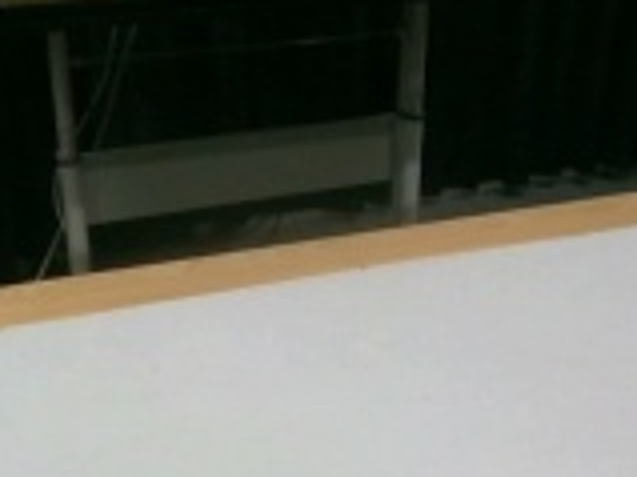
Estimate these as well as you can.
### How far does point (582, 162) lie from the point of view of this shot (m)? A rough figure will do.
2.7 meters

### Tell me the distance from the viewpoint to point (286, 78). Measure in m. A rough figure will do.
2.2 meters

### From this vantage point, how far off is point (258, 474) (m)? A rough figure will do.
0.3 meters

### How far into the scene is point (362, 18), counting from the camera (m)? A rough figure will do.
2.2 meters

